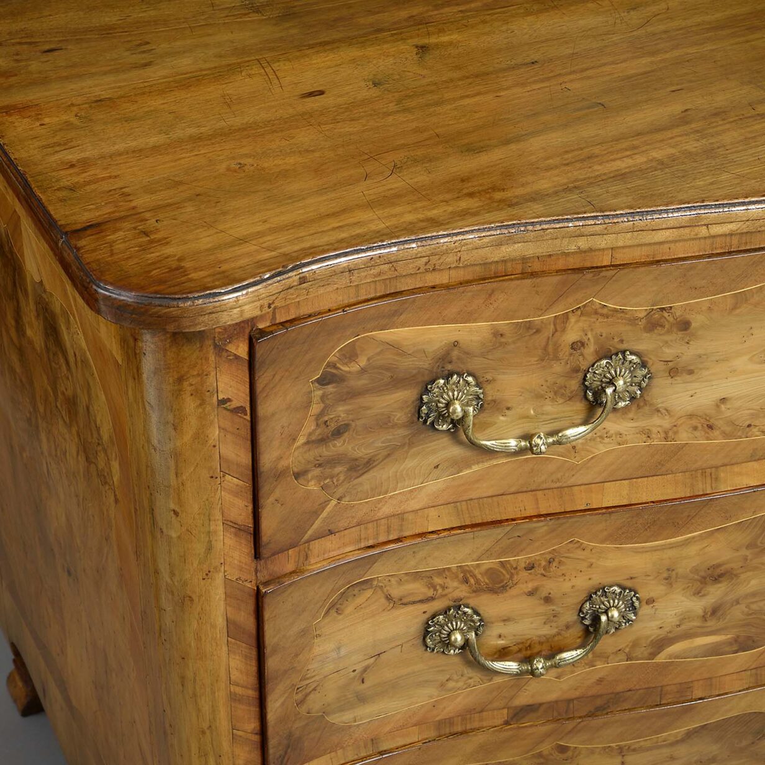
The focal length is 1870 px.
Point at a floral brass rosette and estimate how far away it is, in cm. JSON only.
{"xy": [616, 377], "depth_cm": 130.8}
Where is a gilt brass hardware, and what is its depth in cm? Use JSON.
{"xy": [598, 392], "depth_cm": 131.1}
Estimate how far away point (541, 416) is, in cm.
131.9
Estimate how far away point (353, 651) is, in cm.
137.3
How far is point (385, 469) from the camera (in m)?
1.298
